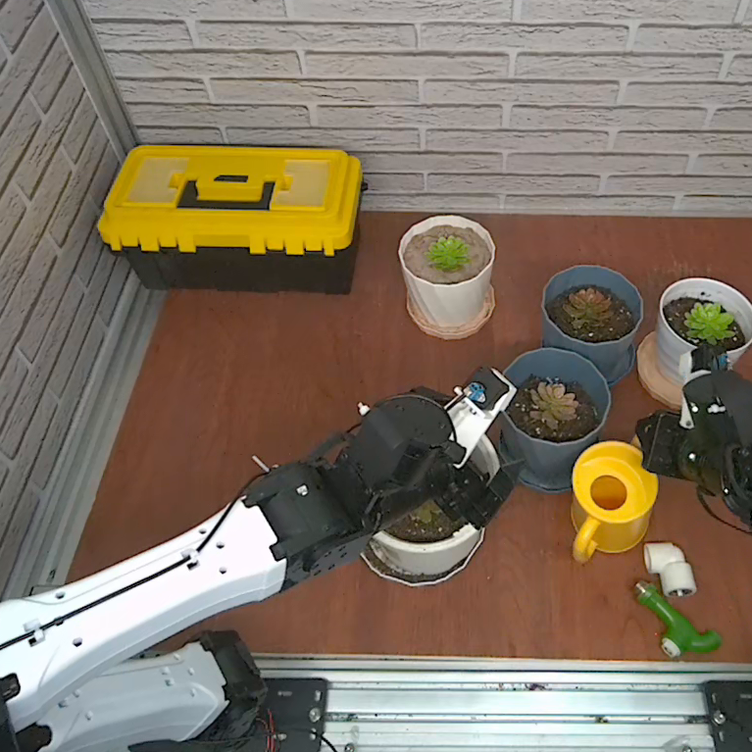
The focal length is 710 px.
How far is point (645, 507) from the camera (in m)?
0.779
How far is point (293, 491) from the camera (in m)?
0.552
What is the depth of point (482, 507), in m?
0.680
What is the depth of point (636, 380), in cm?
102.0
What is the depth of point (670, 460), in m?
0.759
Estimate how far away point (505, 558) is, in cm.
86.7
